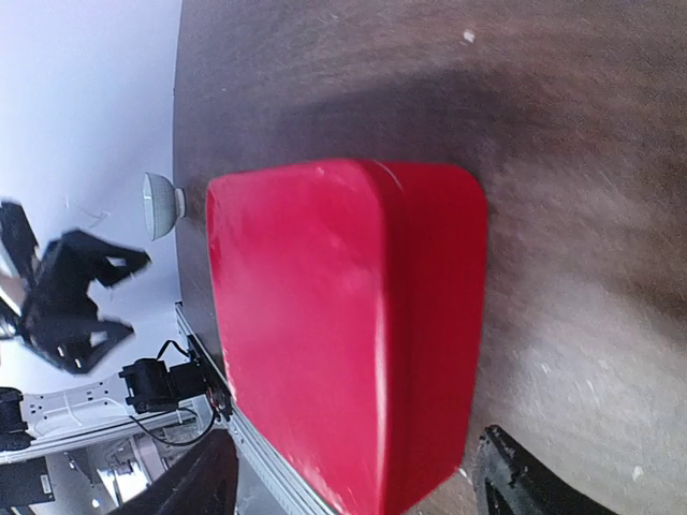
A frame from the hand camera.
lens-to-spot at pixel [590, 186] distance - 113mm
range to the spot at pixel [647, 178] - 94mm
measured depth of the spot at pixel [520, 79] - 126mm
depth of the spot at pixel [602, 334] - 115mm
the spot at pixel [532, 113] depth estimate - 125mm
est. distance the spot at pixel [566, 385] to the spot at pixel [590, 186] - 82mm
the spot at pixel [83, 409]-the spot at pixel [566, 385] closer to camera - The spot at pixel [566, 385]
